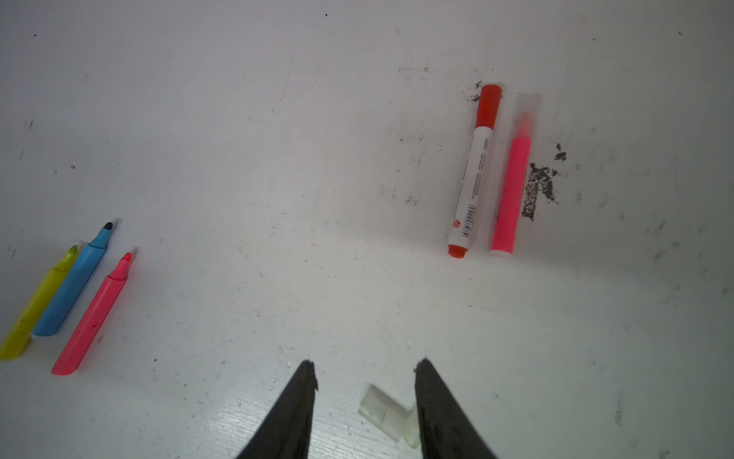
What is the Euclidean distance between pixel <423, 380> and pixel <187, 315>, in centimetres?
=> around 25.2 centimetres
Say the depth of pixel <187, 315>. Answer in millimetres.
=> around 246 millimetres
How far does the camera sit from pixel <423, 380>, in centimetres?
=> around 8.3 centimetres
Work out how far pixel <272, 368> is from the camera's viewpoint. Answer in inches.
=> around 8.9 inches
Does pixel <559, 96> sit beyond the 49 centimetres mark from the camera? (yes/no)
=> no
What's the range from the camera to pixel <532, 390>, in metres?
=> around 0.193 metres
